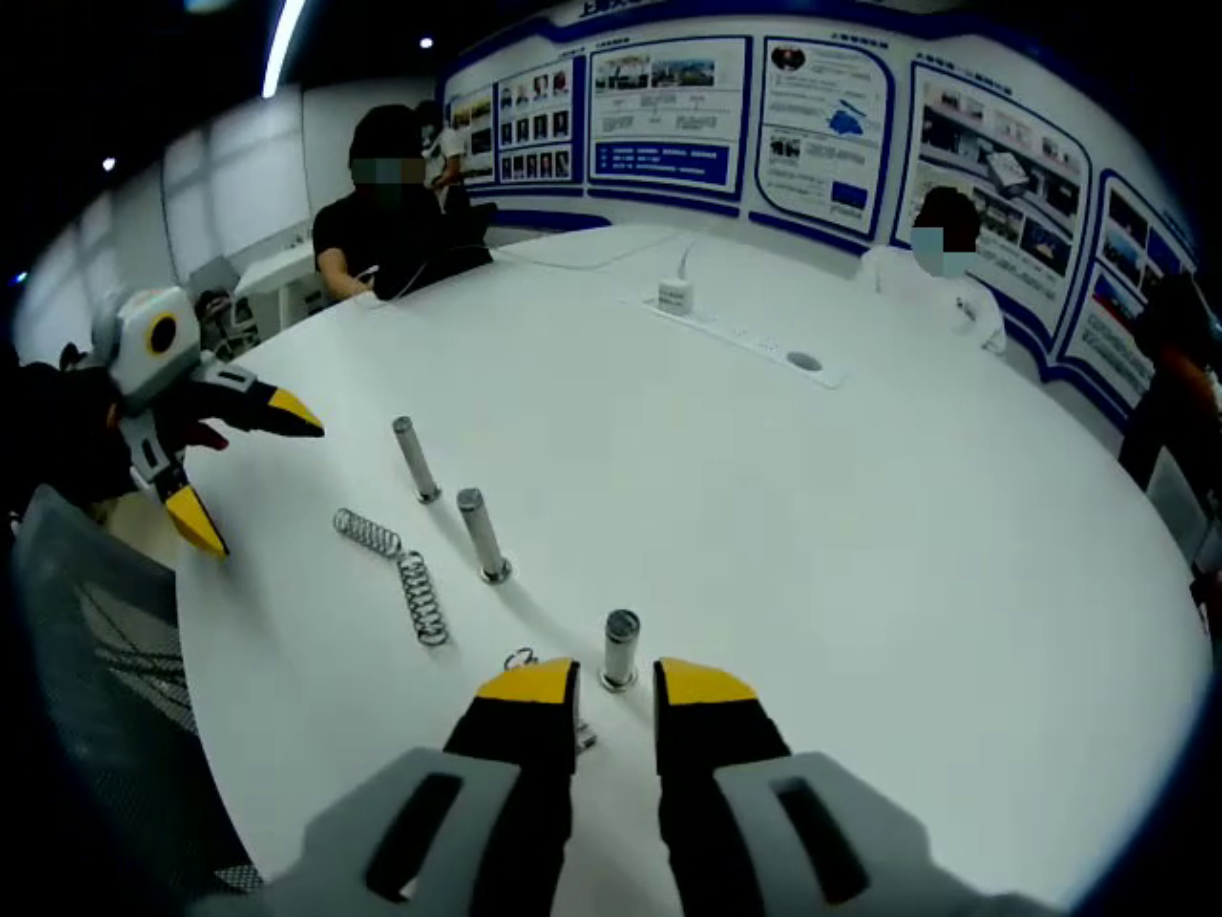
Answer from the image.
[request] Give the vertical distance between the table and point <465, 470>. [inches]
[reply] Around 0.0 inches
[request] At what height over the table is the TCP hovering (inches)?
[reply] Around 1.8 inches
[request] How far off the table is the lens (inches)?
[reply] Around 6.9 inches
